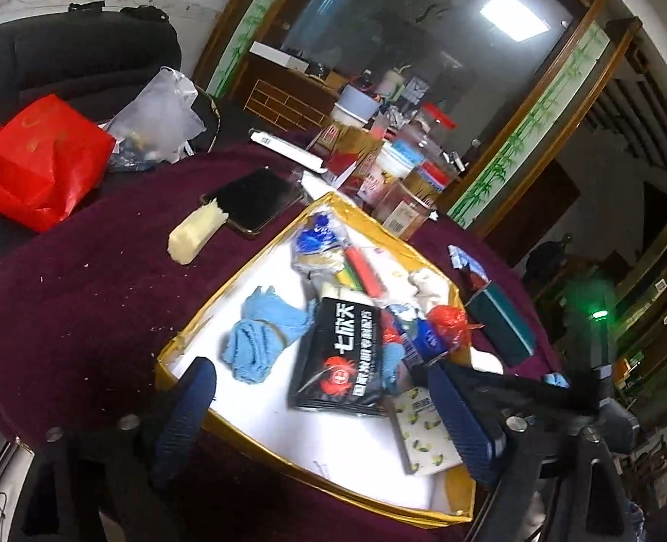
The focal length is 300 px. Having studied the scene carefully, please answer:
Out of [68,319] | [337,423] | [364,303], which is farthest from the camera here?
[364,303]

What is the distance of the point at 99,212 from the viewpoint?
196mm

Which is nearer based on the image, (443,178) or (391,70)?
(443,178)

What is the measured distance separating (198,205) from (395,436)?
28.4 centimetres

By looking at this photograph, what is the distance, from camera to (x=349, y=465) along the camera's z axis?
17.4cm

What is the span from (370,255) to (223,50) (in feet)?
5.287

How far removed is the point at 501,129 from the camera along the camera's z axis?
3.713 ft

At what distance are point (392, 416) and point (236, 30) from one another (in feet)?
5.890

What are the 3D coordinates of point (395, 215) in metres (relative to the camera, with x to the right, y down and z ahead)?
(0.102, -0.091, 0.475)

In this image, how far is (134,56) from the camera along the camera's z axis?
0.724 m

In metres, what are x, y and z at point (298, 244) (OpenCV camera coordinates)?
(-0.035, -0.026, 0.298)

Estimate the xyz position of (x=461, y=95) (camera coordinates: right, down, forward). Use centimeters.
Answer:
(64.6, -87.5, 120.3)

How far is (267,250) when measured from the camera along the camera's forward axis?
0.792 feet

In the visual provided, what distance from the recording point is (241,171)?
36.4 centimetres

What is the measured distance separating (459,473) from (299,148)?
52.1 centimetres

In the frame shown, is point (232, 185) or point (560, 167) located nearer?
point (232, 185)

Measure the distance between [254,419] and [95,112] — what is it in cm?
106.4

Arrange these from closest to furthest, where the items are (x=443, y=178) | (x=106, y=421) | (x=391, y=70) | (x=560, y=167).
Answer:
(x=106, y=421)
(x=443, y=178)
(x=391, y=70)
(x=560, y=167)

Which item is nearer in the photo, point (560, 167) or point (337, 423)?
point (337, 423)

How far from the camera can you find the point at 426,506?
0.175 metres

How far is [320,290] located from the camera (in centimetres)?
25.2

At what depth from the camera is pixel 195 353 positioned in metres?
0.173

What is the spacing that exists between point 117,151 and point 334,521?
37.58 inches
